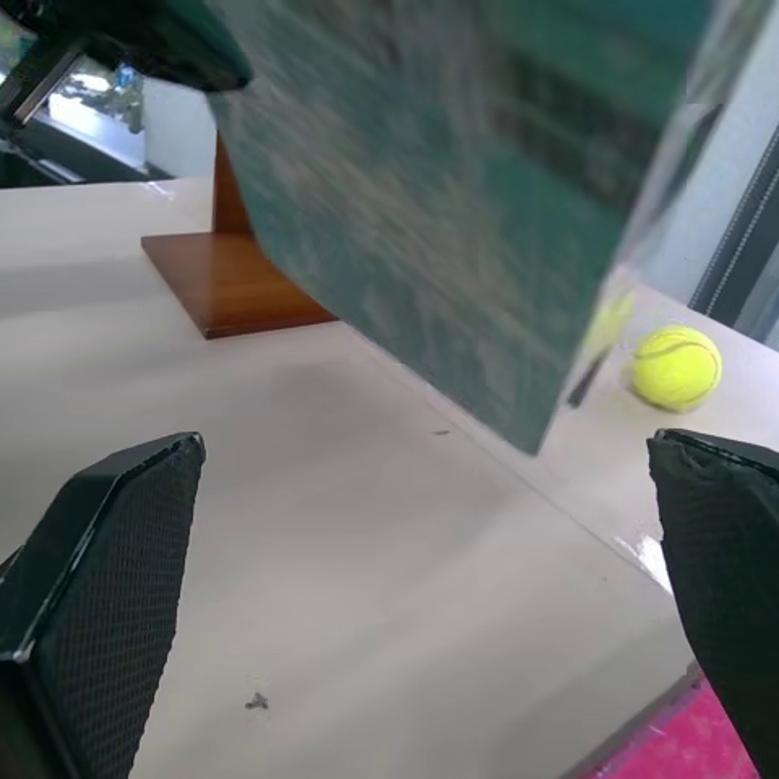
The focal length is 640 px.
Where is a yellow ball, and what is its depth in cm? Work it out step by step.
Location: (675, 369)
Edges: (638, 349), (715, 387)
Span in the image = √((715 − 638)² + (387 − 349)²) = 86 px
Physical span ≈ 5.9 cm
Depth = focal length × physical span ÷ span in the image = 640 × 5.9 ÷ 86 = 43.9 cm
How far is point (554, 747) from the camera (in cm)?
25.1
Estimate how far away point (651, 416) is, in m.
0.470
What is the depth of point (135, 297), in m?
0.474
